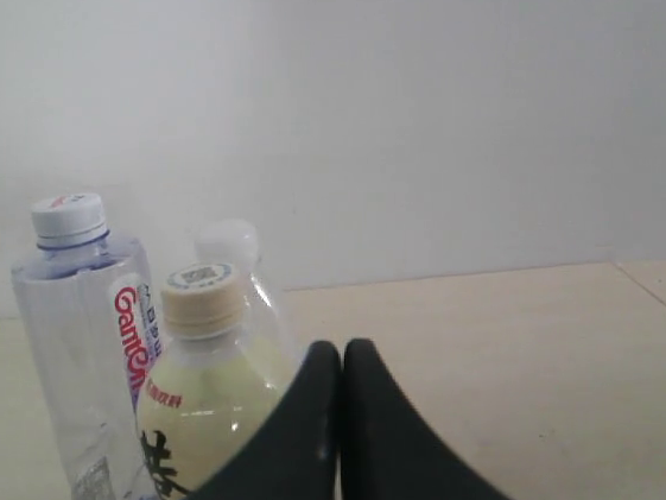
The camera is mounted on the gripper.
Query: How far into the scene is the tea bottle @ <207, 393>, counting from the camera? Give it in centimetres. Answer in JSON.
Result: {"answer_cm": 21.9}
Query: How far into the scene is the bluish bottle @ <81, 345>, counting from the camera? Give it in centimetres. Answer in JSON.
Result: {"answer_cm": 28.5}
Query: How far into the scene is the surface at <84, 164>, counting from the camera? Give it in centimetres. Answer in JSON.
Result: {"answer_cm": 63.9}
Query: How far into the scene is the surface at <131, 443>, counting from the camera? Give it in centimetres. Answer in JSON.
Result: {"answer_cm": 31.9}
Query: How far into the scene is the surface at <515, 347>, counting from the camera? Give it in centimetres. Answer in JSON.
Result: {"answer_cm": 55.1}
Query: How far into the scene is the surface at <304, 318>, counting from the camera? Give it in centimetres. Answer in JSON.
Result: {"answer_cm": 64.1}
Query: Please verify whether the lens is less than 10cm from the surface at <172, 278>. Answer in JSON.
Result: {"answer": false}
